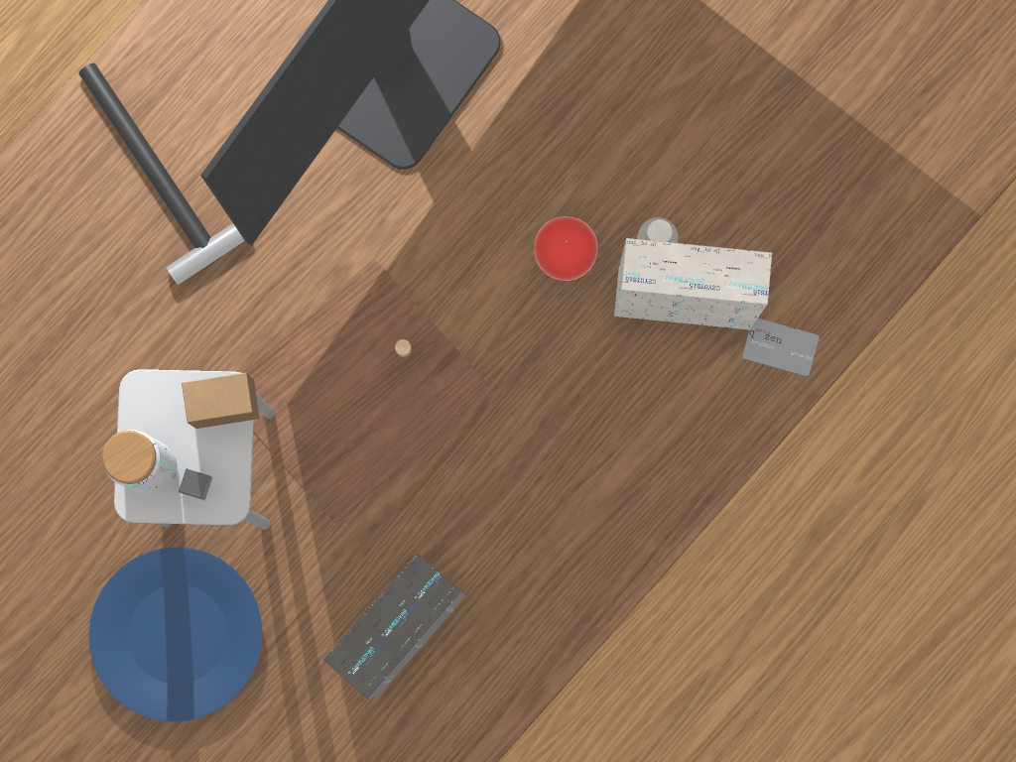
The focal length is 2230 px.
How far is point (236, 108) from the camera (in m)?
2.828
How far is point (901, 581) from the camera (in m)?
3.670
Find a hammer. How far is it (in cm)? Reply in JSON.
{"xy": [162, 184], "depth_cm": 279.1}
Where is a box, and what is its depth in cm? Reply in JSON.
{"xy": [220, 401], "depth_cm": 243.0}
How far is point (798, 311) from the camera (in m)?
2.792
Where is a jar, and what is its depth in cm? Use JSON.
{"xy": [139, 462], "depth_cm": 234.6}
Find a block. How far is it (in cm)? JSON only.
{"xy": [195, 484], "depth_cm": 246.2}
